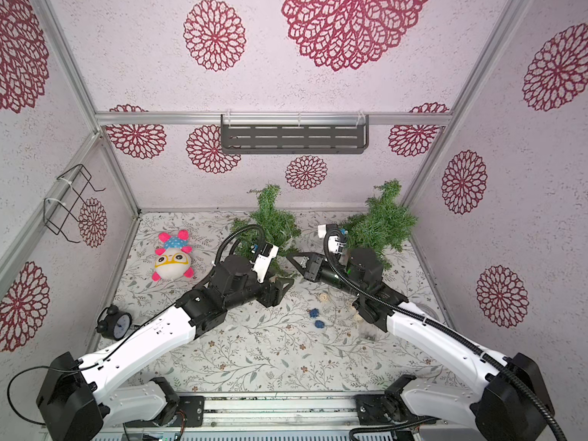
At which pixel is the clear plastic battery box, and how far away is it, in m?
(367, 332), 0.892 m
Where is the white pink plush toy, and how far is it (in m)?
(173, 261), 0.975 m
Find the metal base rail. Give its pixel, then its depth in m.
(248, 415), 0.756 m
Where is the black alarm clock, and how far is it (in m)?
(113, 322), 0.838 m
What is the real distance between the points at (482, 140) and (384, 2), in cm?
48.7
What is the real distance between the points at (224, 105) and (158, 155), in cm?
32.8
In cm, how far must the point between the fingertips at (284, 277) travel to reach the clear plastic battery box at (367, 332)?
37.4
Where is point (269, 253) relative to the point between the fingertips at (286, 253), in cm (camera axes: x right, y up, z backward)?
-4.8, 0.3, 8.7
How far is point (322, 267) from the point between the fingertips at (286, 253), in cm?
10.7
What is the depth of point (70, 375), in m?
0.453
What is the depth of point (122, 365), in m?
0.436
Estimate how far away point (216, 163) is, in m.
1.105
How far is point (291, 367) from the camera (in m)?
0.833
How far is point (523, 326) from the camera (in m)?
0.737
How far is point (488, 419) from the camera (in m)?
0.433
